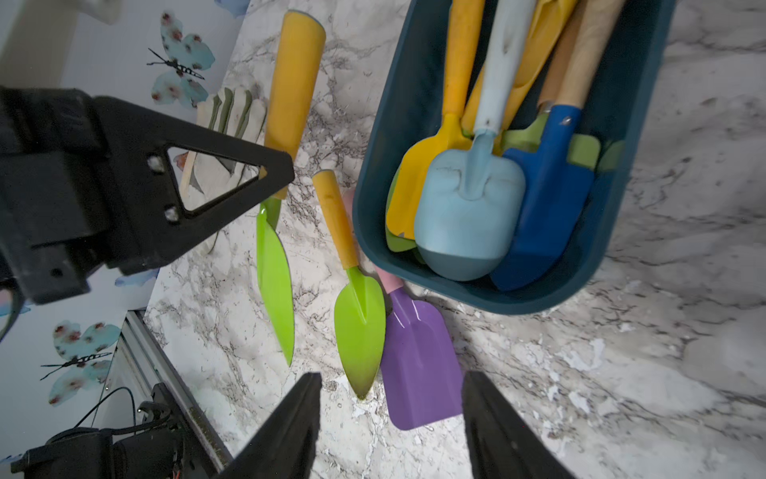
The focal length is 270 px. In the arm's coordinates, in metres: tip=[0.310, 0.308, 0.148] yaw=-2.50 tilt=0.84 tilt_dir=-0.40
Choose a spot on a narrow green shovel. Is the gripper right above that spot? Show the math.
Narrow green shovel: at (360, 306)
Where the gripper would land: (472, 344)
Offset right in the image ≈ -0.107 m
Offset up in the image ≈ 0.027 m
Image right, in the arm's axes = (cos(yaw), sin(yaw)) = (cos(-2.50), sin(-2.50)) = (-0.801, -0.598)
Image up, in the arm's axes = (-sin(yaw), cos(yaw)) = (0.598, -0.801)
Move = offset right * image right + offset up * image up = -0.107 * (-0.801, -0.598) + 0.027 * (0.598, -0.801) = (0.102, 0.042) m
Target = tip + move = (0.310, 0.308) + (0.102, 0.042) = (0.412, 0.350) m
Distance to move = sqrt(0.102^2 + 0.042^2) = 0.110 m
Lined up (within 0.02 m)? 0.110 >= 0.02, so no
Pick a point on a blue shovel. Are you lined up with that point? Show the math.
Blue shovel: at (559, 182)
Where the gripper would land: (472, 344)
Offset right in the image ≈ 0.072 m
Offset up in the image ≈ 0.106 m
Image right, in the arm's axes = (cos(yaw), sin(yaw)) = (cos(-2.50), sin(-2.50)) = (-0.801, -0.598)
Image up, in the arm's axes = (-sin(yaw), cos(yaw)) = (0.598, -0.801)
Move = offset right * image right + offset up * image up = 0.072 * (-0.801, -0.598) + 0.106 * (0.598, -0.801) = (0.006, -0.128) m
Target = tip + move = (0.310, 0.308) + (0.006, -0.128) = (0.316, 0.180) m
Distance to move = sqrt(0.006^2 + (-0.128)^2) = 0.128 m
Lined up (within 0.02 m)? 0.128 >= 0.02, so no
